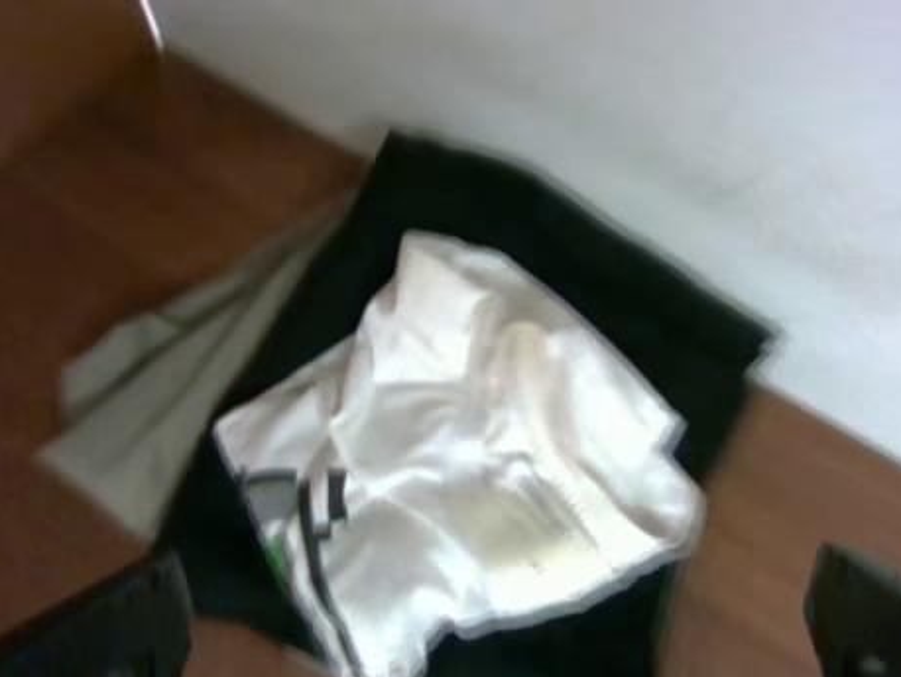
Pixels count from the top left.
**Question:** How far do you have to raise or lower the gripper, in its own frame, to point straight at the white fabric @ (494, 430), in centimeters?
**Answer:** The up/down offset of the white fabric @ (494, 430) from the tool axis, in the end effector's frame, is 10.0 cm down.

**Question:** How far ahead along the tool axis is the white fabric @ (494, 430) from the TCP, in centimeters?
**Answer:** Looks like 19.7 cm.

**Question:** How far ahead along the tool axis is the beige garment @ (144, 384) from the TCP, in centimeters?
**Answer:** Looks like 22.3 cm.

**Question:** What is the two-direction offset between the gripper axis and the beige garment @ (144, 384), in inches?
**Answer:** Move the gripper 7.4 in to the left and 3.5 in down.

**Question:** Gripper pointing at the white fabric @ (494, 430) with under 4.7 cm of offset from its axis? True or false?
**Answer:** False

